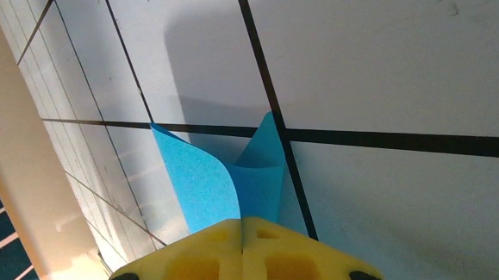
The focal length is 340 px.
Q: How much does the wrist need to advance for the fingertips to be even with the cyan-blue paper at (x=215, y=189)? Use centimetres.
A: ~2.8cm.
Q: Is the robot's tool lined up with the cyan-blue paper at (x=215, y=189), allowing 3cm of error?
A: Yes.
